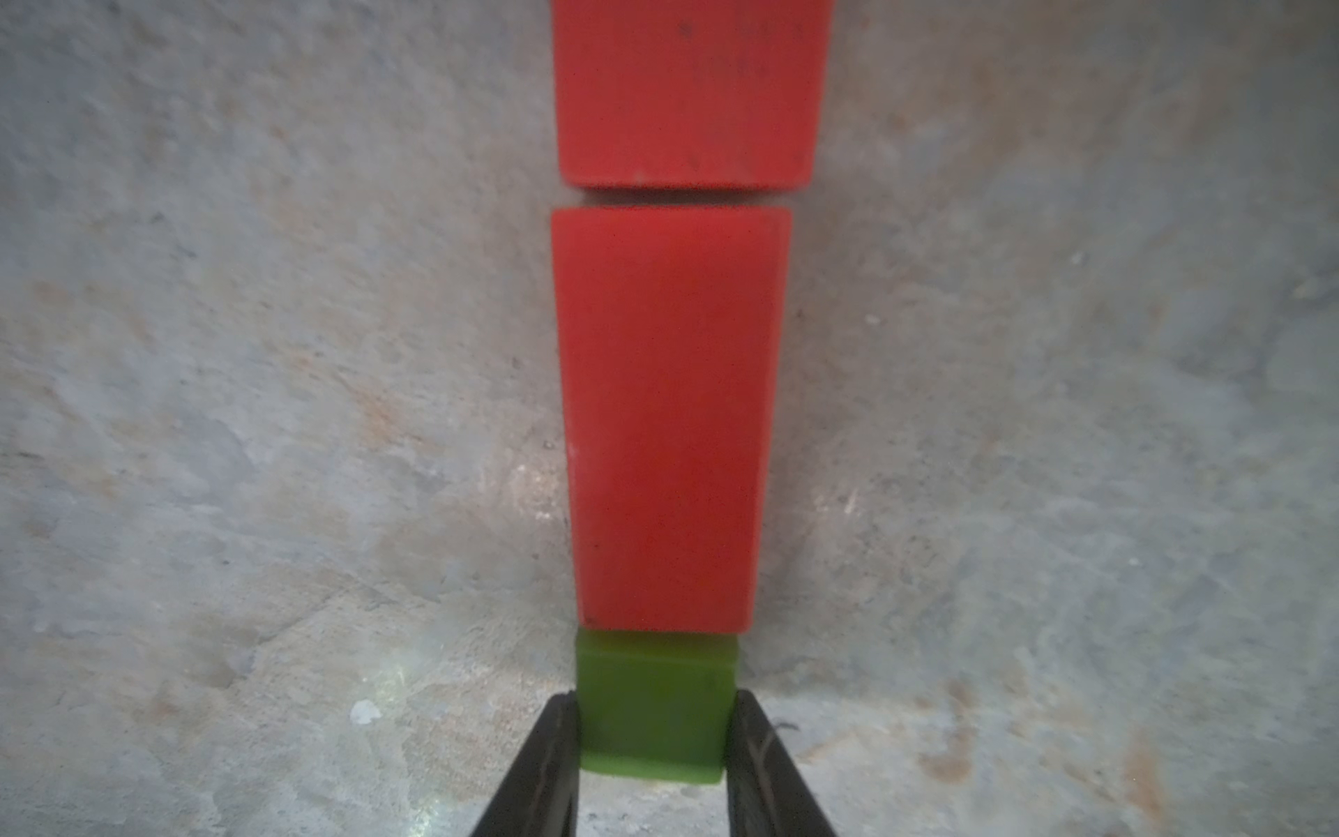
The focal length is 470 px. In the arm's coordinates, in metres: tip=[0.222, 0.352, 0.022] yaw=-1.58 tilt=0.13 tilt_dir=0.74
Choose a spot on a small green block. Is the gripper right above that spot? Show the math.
Small green block: at (651, 674)
Spot straight below the gripper: (654, 707)
Error right in the image: about 0.000 m
Error up in the image: about 0.014 m
Image right, in the arm's axes = (cos(yaw), sin(yaw)) = (cos(-1.58), sin(-1.58)) = (-0.009, -1.000)
Image up, in the arm's axes = (-sin(yaw), cos(yaw)) = (1.000, -0.009)
Move = error right * image right + error up * image up = 0.000 * (-0.009, -1.000) + 0.014 * (1.000, -0.009) = (0.014, 0.000) m
Goal = tip + move = (0.222, 0.352) + (0.014, 0.000) = (0.236, 0.352) m
Distance to move = sqrt(0.014^2 + 0.000^2) = 0.014 m
Lined up (within 0.02 m)? 0.014 < 0.02, so yes
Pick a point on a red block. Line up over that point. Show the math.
Red block: at (667, 421)
Spot straight below the gripper: (654, 707)
Error right in the image: about 0.002 m
Error up in the image: about 0.061 m
Image right, in the arm's axes = (cos(yaw), sin(yaw)) = (cos(-1.58), sin(-1.58)) = (-0.009, -1.000)
Image up, in the arm's axes = (-sin(yaw), cos(yaw)) = (1.000, -0.009)
Move = error right * image right + error up * image up = 0.002 * (-0.009, -1.000) + 0.061 * (1.000, -0.009) = (0.061, -0.003) m
Goal = tip + move = (0.222, 0.352) + (0.061, -0.003) = (0.283, 0.349) m
Distance to move = sqrt(0.061^2 + (-0.003)^2) = 0.061 m
Lined up before the move (within 0.02 m)? 0.061 >= 0.02, so no
